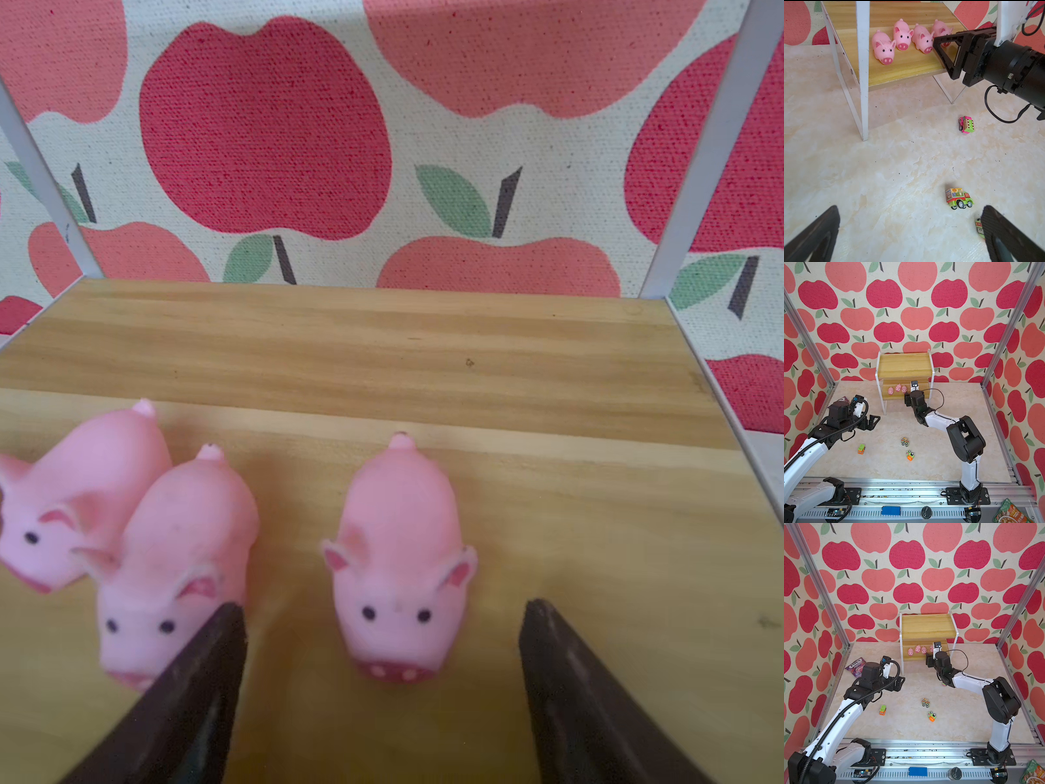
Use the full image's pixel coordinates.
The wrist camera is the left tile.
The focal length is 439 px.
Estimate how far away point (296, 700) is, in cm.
9.7
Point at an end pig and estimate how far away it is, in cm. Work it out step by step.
Pixel: (397, 543)
Edges: (332, 579), (462, 540)
Apparent size = sqrt((462 - 332)**2 + (579 - 540)**2) = 136 px
Real size ~ 3.0 cm
Depth = focal length * real size / apparent size = 439 * 3.0 / 136 = 9.7 cm
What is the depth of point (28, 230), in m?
0.399
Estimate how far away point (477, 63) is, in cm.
25.9
